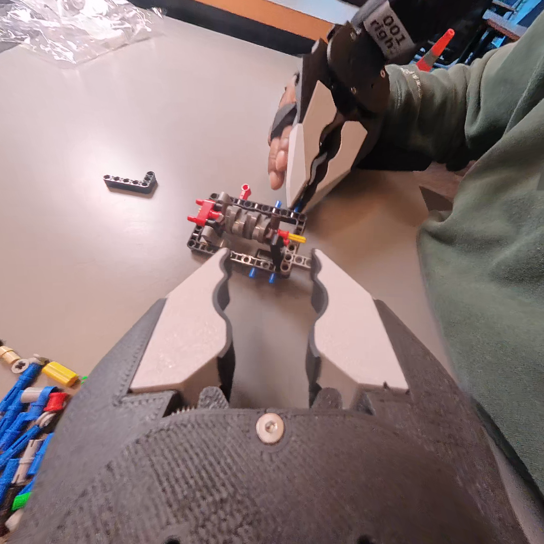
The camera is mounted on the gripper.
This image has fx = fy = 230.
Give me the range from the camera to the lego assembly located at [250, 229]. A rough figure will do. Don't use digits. Seventeen centimetres
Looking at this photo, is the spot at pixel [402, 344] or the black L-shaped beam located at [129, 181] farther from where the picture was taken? The black L-shaped beam located at [129, 181]
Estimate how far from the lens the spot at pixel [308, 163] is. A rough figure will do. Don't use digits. Nineteen centimetres
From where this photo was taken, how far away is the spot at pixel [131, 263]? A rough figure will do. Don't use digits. Eighteen centimetres
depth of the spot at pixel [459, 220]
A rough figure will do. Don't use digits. Twenty-three centimetres
